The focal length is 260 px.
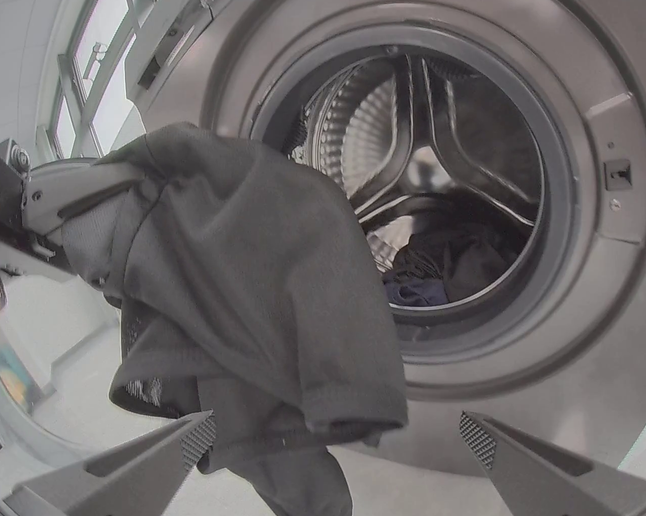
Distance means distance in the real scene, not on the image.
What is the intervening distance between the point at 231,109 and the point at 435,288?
348mm

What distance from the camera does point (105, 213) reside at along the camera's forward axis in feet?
0.369

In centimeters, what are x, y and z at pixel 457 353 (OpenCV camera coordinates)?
(14.0, 9.7, 24.1)

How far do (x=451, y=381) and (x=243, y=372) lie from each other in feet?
0.834

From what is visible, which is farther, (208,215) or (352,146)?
(352,146)

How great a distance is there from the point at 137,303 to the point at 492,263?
357 millimetres

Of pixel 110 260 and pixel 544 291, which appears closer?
pixel 110 260

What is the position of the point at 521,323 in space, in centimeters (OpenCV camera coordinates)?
(17.9, 5.6, 19.4)

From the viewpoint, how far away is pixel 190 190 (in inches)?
4.76

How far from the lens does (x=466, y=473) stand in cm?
31.9

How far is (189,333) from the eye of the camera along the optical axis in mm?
110

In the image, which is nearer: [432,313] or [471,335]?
[471,335]

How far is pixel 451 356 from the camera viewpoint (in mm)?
246

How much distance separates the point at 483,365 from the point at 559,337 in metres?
0.082

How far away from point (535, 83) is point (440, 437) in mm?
420

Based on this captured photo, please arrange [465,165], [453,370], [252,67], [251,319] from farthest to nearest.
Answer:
[465,165] → [453,370] → [252,67] → [251,319]

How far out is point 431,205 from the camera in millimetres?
464

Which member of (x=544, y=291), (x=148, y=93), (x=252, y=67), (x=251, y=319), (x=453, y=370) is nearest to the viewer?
(x=251, y=319)

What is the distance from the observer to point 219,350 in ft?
0.355

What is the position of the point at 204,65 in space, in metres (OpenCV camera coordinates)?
(-0.128, -0.211, 0.237)

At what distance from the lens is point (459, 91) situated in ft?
1.213

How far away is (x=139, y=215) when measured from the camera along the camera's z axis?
118 millimetres

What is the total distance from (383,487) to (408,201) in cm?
54.6
